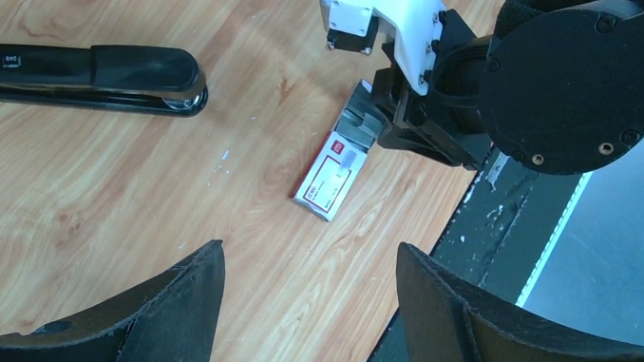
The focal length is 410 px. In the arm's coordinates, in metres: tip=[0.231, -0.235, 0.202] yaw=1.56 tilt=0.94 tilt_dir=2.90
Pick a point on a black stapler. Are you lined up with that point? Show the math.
Black stapler: pixel (108, 77)
Spot straight below the gripper: (237, 224)
Gap right in the image ≈ -0.087 m
Gap up in the image ≈ 0.093 m
Image right, in the arm's axes = (cos(yaw), sin(yaw)) = (cos(1.56), sin(1.56)) = (0.011, 1.000)
Image up, in the arm's axes = (-sin(yaw), cos(yaw)) = (-1.000, 0.011)
Move = gap right * image right + gap up * image up = -0.087 * (0.011, 1.000) + 0.093 * (-1.000, 0.011) = (-0.094, -0.086) m
Target = tip + move = (0.231, -0.235) + (-0.094, -0.086) = (0.137, -0.321) m
Length of the move = sqrt((-0.094)^2 + (-0.086)^2) = 0.127 m
Lined up (within 0.02 m)? 0.127 >= 0.02, so no
